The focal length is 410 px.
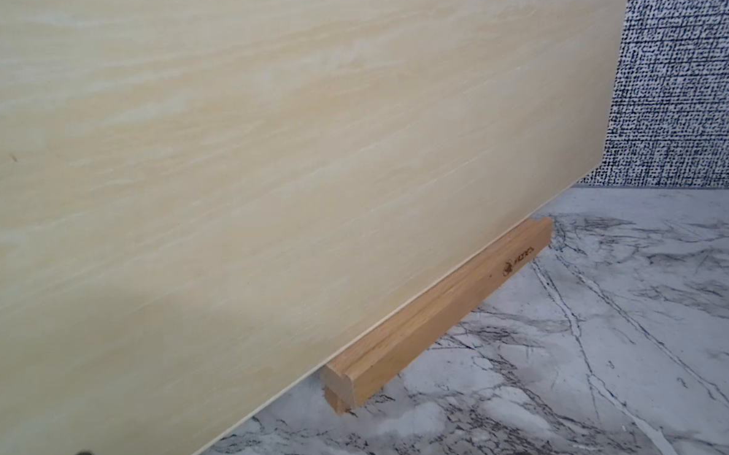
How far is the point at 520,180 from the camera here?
0.968 ft

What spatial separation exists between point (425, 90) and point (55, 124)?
5.99 inches

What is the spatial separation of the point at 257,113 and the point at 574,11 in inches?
9.23

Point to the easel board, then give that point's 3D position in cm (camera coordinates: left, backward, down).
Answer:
[137,119], at (6.5, -10.9, -2.9)

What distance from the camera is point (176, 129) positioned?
118 mm

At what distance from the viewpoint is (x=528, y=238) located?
0.969 ft

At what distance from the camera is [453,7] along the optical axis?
198mm

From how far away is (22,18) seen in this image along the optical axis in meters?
0.086

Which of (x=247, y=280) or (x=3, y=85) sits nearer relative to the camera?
(x=3, y=85)

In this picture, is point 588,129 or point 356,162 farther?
point 588,129

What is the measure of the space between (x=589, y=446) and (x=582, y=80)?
0.221 metres

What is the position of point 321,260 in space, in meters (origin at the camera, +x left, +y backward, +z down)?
(0.020, -0.180, 0.014)

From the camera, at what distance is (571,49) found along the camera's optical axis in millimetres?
294

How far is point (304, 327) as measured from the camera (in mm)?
185

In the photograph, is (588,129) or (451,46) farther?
(588,129)

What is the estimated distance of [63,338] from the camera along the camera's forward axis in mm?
108

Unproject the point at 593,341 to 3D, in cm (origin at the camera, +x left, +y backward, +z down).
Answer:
(-14.0, -28.8, 6.8)
